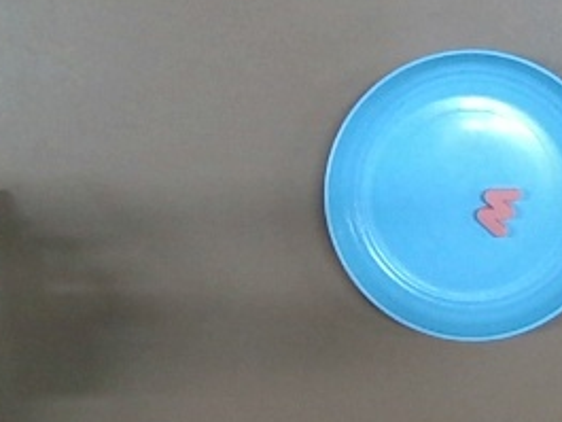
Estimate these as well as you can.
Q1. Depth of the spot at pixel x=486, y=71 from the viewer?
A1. 53.2 cm.

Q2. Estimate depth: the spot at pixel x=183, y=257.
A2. 62.0 cm.

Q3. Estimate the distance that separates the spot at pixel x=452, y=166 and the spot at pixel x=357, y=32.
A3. 11.4 cm.

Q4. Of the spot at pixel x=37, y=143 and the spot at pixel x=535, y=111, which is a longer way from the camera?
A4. The spot at pixel x=37, y=143.

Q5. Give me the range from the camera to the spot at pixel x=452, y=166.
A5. 55.4 cm.

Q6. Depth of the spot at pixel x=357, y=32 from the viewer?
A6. 56.6 cm.

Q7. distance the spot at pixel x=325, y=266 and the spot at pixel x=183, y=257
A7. 10.5 cm.

